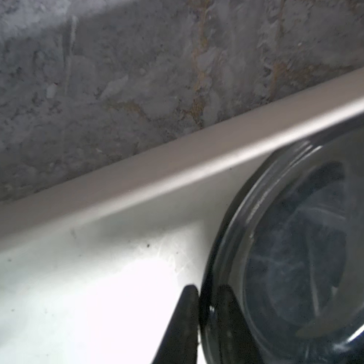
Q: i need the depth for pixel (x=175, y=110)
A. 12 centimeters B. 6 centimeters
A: A.
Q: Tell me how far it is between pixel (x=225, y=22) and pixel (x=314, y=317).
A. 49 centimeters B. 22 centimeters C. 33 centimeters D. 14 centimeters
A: D.
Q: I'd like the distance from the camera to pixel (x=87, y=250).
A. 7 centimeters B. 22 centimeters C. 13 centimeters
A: C.
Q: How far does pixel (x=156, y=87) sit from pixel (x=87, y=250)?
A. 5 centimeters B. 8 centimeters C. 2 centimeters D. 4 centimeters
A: B.
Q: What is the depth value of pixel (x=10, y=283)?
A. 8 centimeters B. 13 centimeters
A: B.
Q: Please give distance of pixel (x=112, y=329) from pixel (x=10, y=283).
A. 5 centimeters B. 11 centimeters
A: A.
